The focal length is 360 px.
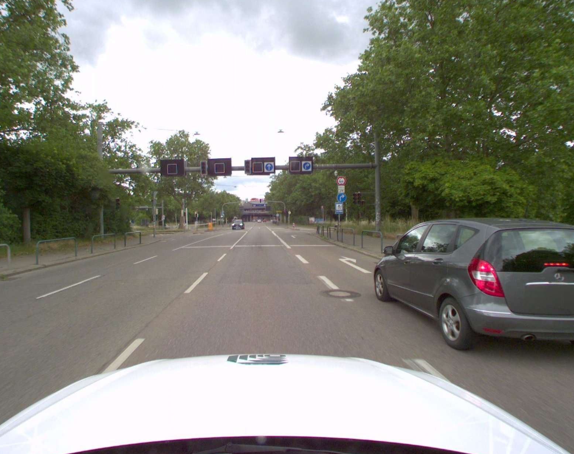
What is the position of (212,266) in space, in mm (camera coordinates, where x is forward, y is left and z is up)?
(11717, 2505, -1281)

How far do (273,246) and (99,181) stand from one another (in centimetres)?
1196

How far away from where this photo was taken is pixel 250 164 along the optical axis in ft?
87.0

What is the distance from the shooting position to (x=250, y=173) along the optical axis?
87.5ft

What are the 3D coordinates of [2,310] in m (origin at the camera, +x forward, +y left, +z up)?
(6.06, 5.19, -1.50)

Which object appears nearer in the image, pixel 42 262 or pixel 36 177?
pixel 42 262

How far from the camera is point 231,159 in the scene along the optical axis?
26.5 m

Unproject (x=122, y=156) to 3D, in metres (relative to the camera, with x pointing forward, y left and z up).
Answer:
(32.10, 15.49, 6.53)

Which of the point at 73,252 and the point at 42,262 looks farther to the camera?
the point at 73,252

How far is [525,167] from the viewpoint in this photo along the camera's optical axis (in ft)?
69.0

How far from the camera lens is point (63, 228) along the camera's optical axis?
21593mm

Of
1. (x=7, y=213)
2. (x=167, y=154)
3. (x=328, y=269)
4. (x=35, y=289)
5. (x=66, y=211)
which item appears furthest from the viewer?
(x=167, y=154)

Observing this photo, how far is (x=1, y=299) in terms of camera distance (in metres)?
7.01

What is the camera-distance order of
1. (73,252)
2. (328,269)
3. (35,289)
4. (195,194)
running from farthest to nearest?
(195,194), (73,252), (328,269), (35,289)

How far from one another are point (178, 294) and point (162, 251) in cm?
1264

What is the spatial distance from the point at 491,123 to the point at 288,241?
13.8 m

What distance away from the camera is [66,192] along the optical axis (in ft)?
61.5

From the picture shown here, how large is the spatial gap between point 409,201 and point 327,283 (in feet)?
45.7

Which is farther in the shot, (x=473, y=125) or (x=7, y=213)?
(x=473, y=125)

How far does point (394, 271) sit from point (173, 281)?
5.40 metres

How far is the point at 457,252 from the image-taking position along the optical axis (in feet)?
15.1

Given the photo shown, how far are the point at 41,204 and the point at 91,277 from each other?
1165cm

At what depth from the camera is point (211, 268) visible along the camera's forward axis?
11.0m
